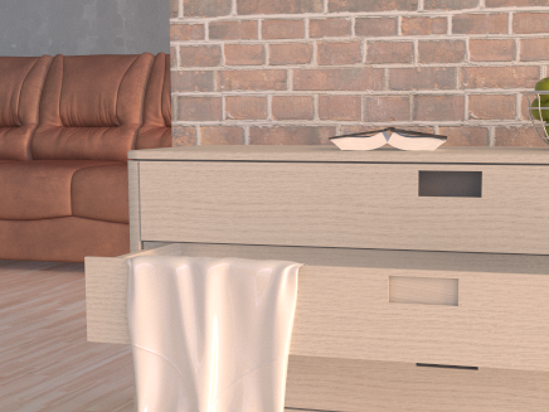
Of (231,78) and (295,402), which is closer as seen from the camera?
(295,402)

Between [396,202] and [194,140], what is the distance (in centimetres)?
72

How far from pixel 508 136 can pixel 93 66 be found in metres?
3.58

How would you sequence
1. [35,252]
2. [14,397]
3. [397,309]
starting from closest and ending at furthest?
[397,309] → [14,397] → [35,252]

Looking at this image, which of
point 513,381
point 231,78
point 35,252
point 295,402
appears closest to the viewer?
point 513,381

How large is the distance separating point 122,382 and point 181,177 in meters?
1.01

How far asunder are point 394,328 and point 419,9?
854 millimetres

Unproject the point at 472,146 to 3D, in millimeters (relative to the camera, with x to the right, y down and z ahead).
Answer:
(387, -115, 2178)

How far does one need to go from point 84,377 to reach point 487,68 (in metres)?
1.33

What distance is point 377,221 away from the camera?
73.7 inches

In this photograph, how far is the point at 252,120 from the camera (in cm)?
241

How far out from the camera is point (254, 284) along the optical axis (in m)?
1.72

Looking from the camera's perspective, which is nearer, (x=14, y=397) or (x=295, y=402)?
(x=295, y=402)

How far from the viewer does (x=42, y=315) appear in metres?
3.79

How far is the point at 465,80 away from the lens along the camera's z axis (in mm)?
2261

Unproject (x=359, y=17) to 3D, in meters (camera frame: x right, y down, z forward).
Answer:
(0.18, -0.39, 2.32)

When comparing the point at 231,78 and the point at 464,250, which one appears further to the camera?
the point at 231,78

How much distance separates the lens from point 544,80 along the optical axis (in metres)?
1.96

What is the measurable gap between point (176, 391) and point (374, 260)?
46 cm

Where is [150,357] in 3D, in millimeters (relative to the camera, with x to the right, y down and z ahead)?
(-198, 242, 1779)

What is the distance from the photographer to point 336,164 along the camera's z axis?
6.20ft

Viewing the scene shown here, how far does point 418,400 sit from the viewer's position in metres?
1.87

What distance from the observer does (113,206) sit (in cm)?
465
